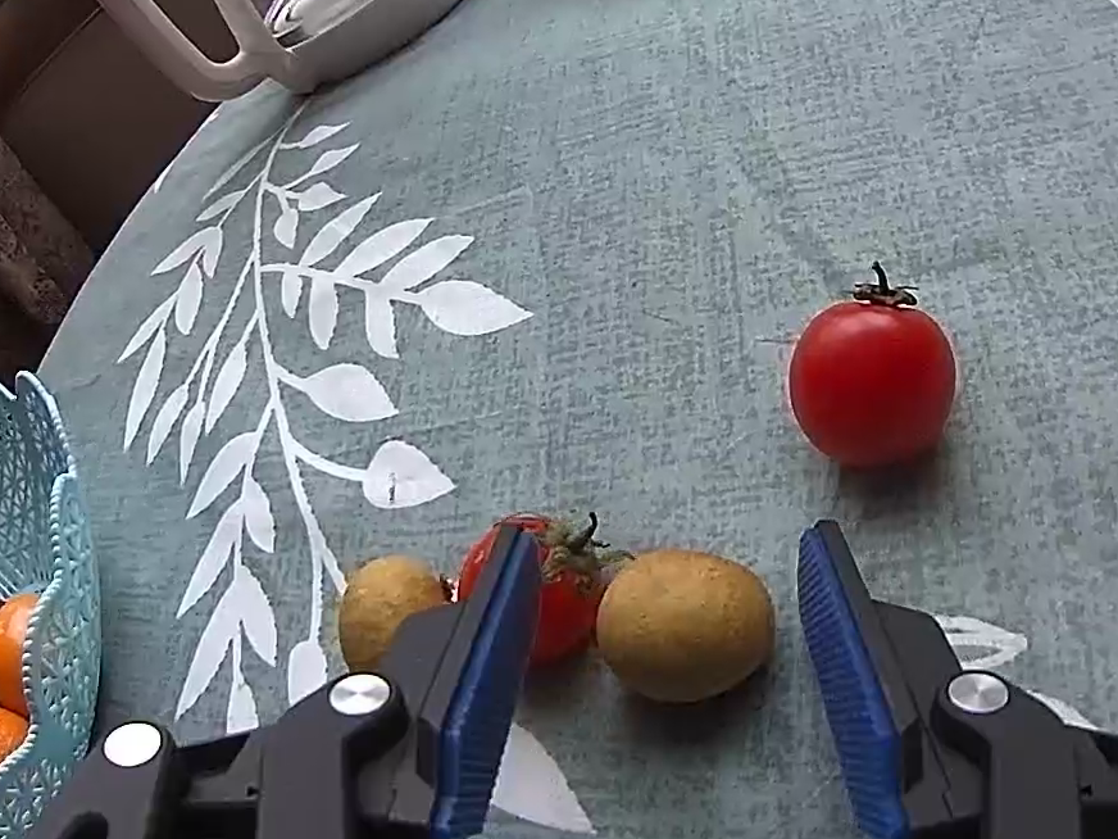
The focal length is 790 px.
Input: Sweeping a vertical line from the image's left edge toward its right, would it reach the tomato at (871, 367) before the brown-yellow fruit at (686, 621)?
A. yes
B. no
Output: B
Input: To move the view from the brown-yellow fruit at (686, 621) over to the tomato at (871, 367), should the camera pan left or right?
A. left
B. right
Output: B
